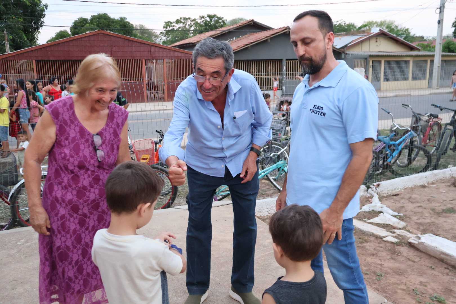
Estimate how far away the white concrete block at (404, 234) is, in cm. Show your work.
Edges: (392, 229), (414, 236)
True span ≈ 28.7 cm
Apparent span = √((414 - 392)² + (236 - 229)²) = 23 px
Focal length ≈ 350 px
Depth = focal length × true span / apparent span = 350 × 28.7 / 23 = 436.7 cm
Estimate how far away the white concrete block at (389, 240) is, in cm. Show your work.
Edges: (383, 238), (398, 242)
True span ≈ 18.5 cm
Apparent span = √((398 - 383)² + (242 - 238)²) = 16 px
Depth = focal length × true span / apparent span = 350 × 18.5 / 16 = 404.7 cm
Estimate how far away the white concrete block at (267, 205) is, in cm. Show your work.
Edges: (255, 206), (275, 206)
True span ≈ 27.8 cm
Apparent span = 275 - 255 = 20 px
Depth = focal length × true span / apparent span = 350 × 27.8 / 20 = 486.5 cm
